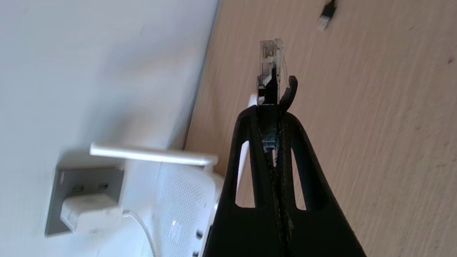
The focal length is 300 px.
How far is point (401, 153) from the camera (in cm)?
30.7
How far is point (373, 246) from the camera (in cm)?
32.0
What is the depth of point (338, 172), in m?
0.344
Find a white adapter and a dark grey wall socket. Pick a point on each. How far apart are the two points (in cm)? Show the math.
White adapter: at (91, 211), depth ~ 36.8 cm
Dark grey wall socket: at (87, 180), depth ~ 39.1 cm
Gap in the image plane ~ 3.8 cm
Depth gap = 39.1 - 36.8 = 2.3 cm
Straight-line distance = sqrt(gap in the image plane**2 + depth gap**2) = sqrt(3.8**2 + 2.3**2) = 4.4 cm
